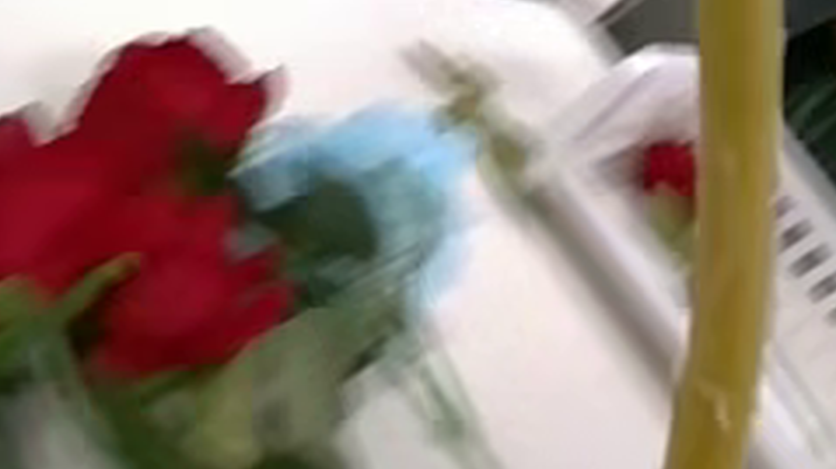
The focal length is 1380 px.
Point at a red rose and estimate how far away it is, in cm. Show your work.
Position in the image: (145, 106)
Edges: (100, 74), (235, 155)
Size in pixels = √((235 − 100)² + (155 − 74)²) = 157 px
Physical size ≈ 6.3 cm
Distance = focal length × physical size ÷ size in pixels = 1380 × 6.3 ÷ 157 = 55.4 cm
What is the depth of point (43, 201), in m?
0.426
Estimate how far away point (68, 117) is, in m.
0.539
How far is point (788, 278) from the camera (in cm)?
112.3
